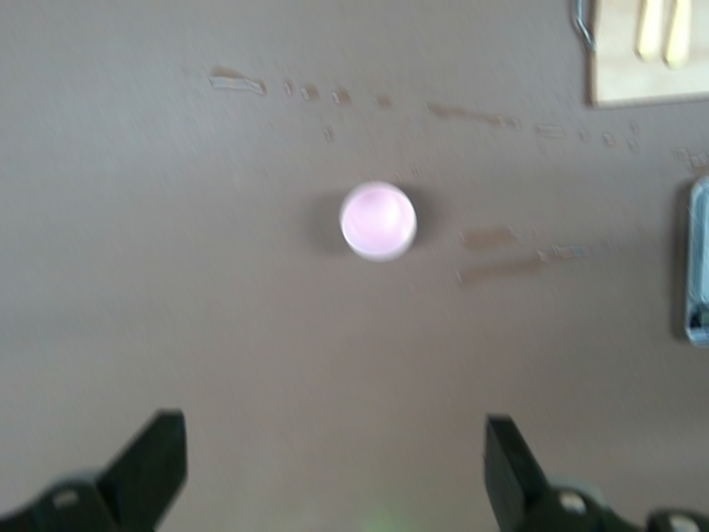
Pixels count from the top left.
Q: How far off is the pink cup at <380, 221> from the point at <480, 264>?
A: The 3D distance between the point at <480, 264> and the pink cup at <380, 221> comes to 0.139 meters.
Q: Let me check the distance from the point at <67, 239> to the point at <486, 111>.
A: Going straight from the point at <67, 239> to the point at <486, 111> covers 0.523 meters.
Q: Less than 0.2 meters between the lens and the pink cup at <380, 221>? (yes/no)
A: no
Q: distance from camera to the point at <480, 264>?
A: From where the picture was taken, the point at <480, 264> is about 0.622 meters away.
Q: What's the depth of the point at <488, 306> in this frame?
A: By my estimate, the point at <488, 306> is 0.636 meters from the camera.
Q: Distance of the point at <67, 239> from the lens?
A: The point at <67, 239> is at a depth of 0.625 meters.
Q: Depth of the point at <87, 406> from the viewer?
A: Looking through the camera, the point at <87, 406> is about 0.680 meters away.
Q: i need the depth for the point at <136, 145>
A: The depth of the point at <136, 145> is 0.596 meters.
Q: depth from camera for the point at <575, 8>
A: Relative to the camera, the point at <575, 8> sits at a depth of 0.545 meters.
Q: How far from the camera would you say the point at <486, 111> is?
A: The depth of the point at <486, 111> is 0.577 meters.
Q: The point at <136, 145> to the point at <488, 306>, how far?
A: Taking depth into account, the point at <136, 145> and the point at <488, 306> are 0.465 meters apart.
